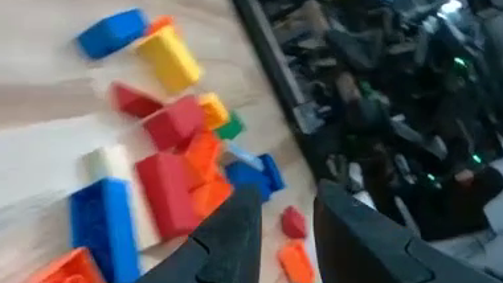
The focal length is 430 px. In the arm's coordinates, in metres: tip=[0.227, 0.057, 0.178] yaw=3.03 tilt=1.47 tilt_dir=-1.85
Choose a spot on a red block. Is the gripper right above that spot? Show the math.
Red block: at (163, 172)
Where the gripper would land: below the image
Gap right in the image ≈ 0.065 m
Gap up in the image ≈ 0.173 m
Image right, in the arm's axes = (cos(yaw), sin(yaw)) = (cos(3.03), sin(3.03)) = (-0.994, 0.111)
Image up, in the arm's axes = (-sin(yaw), cos(yaw)) = (-0.111, -0.994)
Move = gap right * image right + gap up * image up = 0.065 * (-0.994, 0.111) + 0.173 * (-0.111, -0.994) = (-0.084, -0.165) m
New position = tip + move = (0.227, 0.057) + (-0.084, -0.165) = (0.143, -0.108) m
Length of the move = sqrt((-0.084)^2 + (-0.165)^2) = 0.185 m
Lined up (within 0.02 m)? 0.185 >= 0.02, so no
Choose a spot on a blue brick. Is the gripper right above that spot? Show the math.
Blue brick: at (101, 220)
Where the gripper would land: below the image
Gap right in the image ≈ 0.038 m
Gap up in the image ≈ 0.103 m
Image right, in the arm's axes = (cos(yaw), sin(yaw)) = (cos(3.03), sin(3.03)) = (-0.994, 0.111)
Image up, in the arm's axes = (-sin(yaw), cos(yaw)) = (-0.111, -0.994)
Move = gap right * image right + gap up * image up = 0.038 * (-0.994, 0.111) + 0.103 * (-0.111, -0.994) = (-0.049, -0.098) m
New position = tip + move = (0.227, 0.057) + (-0.049, -0.098) = (0.178, -0.041) m
Length of the move = sqrt((-0.049)^2 + (-0.098)^2) = 0.110 m
Lined up (within 0.02 m)? 0.110 >= 0.02, so no
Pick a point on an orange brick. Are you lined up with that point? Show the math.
Orange brick: at (295, 262)
Where the gripper would land: below the image
Gap right in the image ≈ 0.294 m
Gap up in the image ≈ 0.260 m
Image right, in the arm's axes = (cos(yaw), sin(yaw)) = (cos(3.03), sin(3.03)) = (-0.994, 0.111)
Image up, in the arm's axes = (-sin(yaw), cos(yaw)) = (-0.111, -0.994)
Move = gap right * image right + gap up * image up = 0.294 * (-0.994, 0.111) + 0.260 * (-0.111, -0.994) = (-0.321, -0.226) m
New position = tip + move = (0.227, 0.057) + (-0.321, -0.226) = (-0.094, -0.169) m
Length of the move = sqrt((-0.321)^2 + (-0.226)^2) = 0.393 m
Lined up (within 0.02 m)? 0.393 >= 0.02, so no
